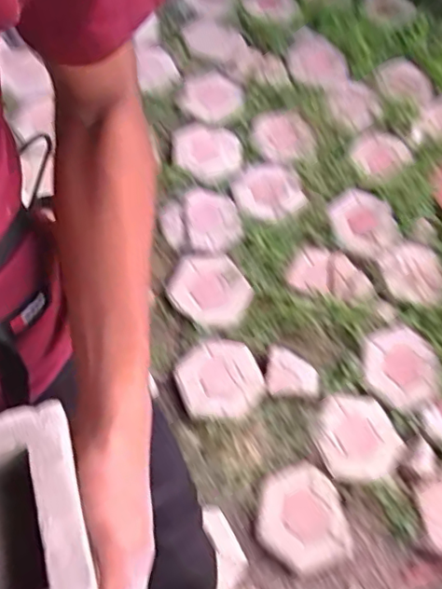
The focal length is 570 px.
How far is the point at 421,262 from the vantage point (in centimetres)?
154.4

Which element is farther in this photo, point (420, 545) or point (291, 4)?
point (291, 4)

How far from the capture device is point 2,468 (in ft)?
1.162

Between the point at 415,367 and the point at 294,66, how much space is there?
40.48 inches

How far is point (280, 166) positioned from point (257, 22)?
1.941ft

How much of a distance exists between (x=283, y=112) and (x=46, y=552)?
163.5 centimetres

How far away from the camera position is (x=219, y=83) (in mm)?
1795

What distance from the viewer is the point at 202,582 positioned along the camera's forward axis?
2.320 feet

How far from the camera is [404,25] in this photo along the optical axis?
6.173 ft

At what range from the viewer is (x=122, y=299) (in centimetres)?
37.4

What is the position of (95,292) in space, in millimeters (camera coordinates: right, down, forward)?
(-85, -2, 382)

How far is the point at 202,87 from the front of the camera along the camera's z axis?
178.5cm

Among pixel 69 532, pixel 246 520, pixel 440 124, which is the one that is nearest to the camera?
pixel 69 532

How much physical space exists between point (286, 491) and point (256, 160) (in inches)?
36.34

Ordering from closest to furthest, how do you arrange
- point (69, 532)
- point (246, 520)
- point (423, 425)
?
point (69, 532), point (246, 520), point (423, 425)

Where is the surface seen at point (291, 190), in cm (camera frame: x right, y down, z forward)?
(20.0, -29.5, 161.0)

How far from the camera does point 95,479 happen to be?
1.100 ft

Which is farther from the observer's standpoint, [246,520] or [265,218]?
[265,218]

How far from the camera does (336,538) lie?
120.2 centimetres

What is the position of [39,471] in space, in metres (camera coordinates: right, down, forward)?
(-0.103, 0.100, 0.320)

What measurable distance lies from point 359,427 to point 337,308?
0.312m

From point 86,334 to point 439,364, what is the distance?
1246 mm
